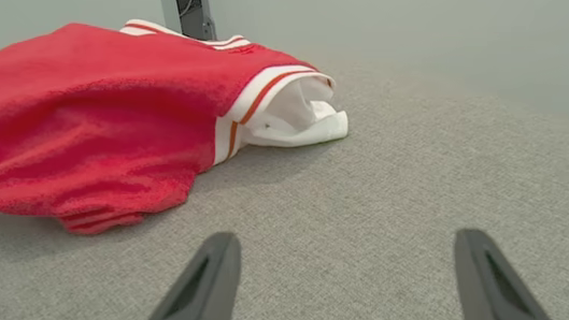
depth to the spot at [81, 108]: 31 centimeters.
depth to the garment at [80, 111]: 31 centimeters.
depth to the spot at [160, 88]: 31 centimeters.
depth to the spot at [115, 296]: 27 centimeters.
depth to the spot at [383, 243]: 27 centimeters.
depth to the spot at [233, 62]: 33 centimeters.
